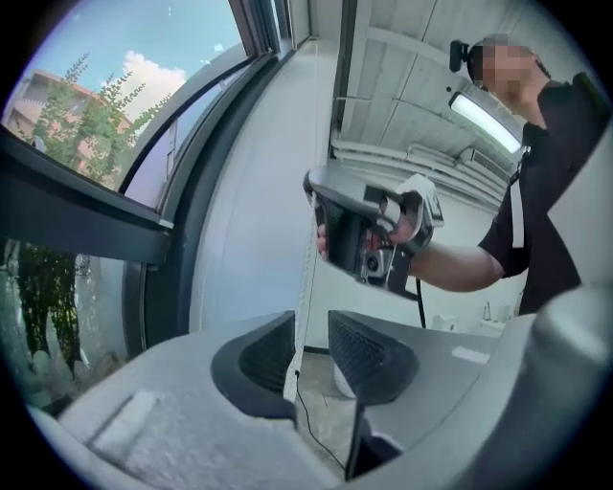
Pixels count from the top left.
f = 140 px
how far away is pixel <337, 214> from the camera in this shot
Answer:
Roughly 17.9 cm from the viewpoint.
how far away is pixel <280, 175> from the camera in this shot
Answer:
Roughly 27.8 cm from the viewpoint.
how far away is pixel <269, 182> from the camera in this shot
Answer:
Roughly 27.8 cm from the viewpoint.
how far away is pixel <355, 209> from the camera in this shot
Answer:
Roughly 13.9 cm from the viewpoint.
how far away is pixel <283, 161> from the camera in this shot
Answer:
Roughly 28.4 cm from the viewpoint.
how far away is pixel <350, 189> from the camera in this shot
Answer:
Roughly 13.0 cm from the viewpoint.
